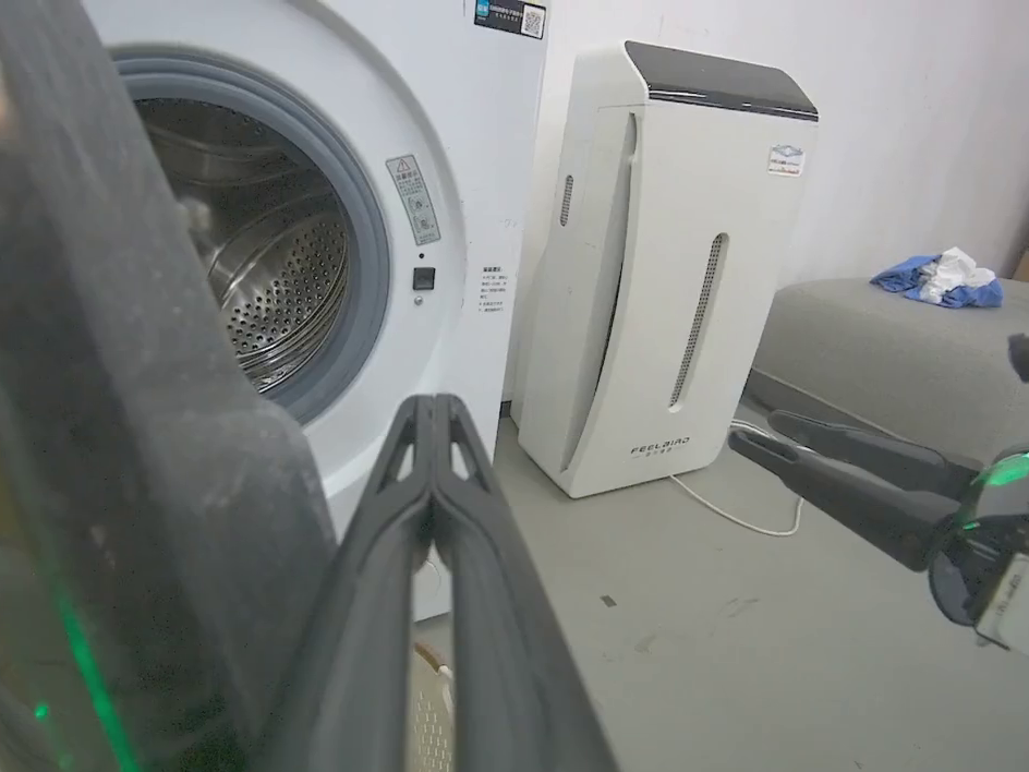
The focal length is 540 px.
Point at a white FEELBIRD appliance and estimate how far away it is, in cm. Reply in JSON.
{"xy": [678, 272], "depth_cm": 82.7}
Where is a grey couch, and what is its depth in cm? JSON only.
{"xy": [894, 348], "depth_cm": 103.0}
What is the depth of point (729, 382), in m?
0.99
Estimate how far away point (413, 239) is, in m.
0.50
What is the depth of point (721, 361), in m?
0.96
